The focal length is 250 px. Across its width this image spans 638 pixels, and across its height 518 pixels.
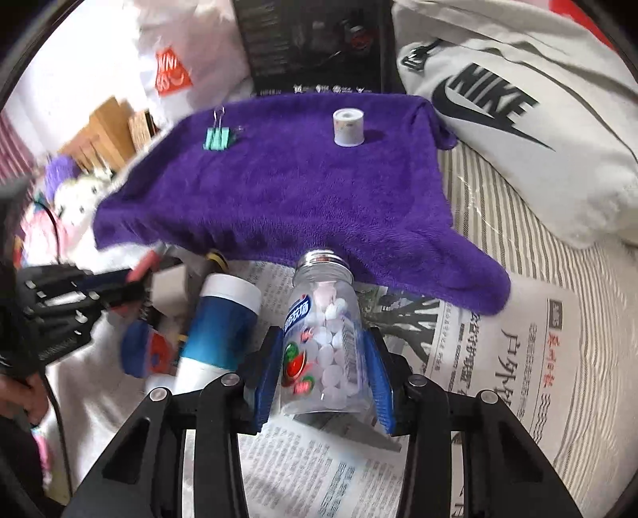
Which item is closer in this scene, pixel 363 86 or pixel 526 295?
pixel 526 295

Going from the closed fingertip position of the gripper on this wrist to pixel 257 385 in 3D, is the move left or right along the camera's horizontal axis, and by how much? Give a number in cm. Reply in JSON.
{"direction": "left", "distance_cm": 2.2}

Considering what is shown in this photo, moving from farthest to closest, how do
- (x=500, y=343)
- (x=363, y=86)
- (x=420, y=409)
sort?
(x=363, y=86), (x=500, y=343), (x=420, y=409)

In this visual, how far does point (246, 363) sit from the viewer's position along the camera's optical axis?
0.08 metres

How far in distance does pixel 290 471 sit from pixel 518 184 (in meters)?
0.28

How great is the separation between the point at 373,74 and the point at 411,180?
202mm

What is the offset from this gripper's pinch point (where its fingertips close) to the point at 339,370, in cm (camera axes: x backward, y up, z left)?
(4.4, 0.0, -0.4)

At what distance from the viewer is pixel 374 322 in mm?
134

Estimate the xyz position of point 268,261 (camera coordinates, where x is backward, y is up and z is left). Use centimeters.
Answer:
(-16.3, 0.6, 3.7)

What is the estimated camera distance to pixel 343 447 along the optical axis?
0.334 feet

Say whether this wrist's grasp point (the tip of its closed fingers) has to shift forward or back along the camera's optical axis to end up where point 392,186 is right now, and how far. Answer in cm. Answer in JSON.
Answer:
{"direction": "forward", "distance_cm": 5.1}

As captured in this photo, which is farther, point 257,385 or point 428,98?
point 428,98

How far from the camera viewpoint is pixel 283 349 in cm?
10.0

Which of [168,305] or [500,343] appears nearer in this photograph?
[500,343]

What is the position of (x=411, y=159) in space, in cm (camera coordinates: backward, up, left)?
(-17.9, 9.2, -7.2)

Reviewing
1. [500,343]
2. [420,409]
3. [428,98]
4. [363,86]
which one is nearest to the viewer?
[420,409]

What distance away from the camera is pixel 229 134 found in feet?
0.78

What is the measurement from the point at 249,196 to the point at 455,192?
0.18m

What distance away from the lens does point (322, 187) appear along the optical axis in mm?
189

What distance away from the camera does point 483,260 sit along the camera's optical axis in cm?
10.8

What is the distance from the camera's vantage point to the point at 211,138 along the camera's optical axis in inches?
9.68

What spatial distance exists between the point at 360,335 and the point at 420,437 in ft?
0.17

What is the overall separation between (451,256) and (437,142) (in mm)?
168

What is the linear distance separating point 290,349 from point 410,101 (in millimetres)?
257

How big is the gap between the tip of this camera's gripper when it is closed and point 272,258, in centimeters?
6.1

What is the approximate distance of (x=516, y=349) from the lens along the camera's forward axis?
107 millimetres

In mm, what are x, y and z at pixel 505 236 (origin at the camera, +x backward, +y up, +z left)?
(-154, 28, -143)
